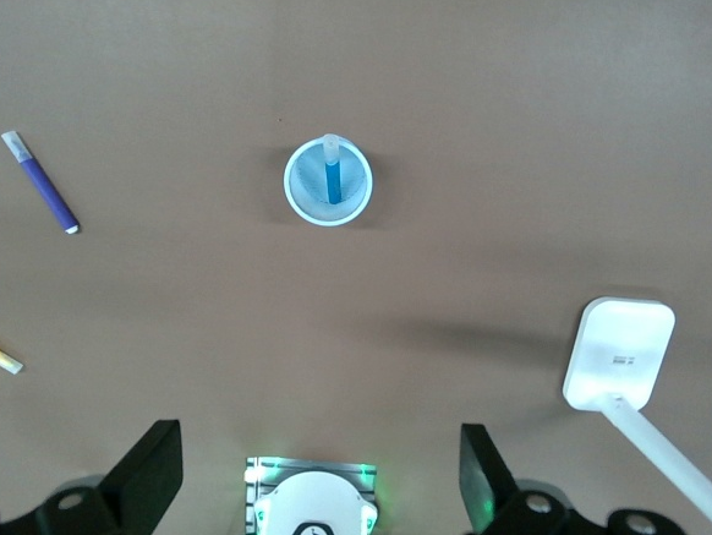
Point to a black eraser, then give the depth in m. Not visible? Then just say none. none
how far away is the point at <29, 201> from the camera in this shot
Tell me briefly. The point at <29, 201> appears at a camera distance of 0.583 metres.
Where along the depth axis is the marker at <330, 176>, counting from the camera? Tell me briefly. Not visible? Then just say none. From where the picture was taken, the marker at <330, 176> is about 0.532 metres away.
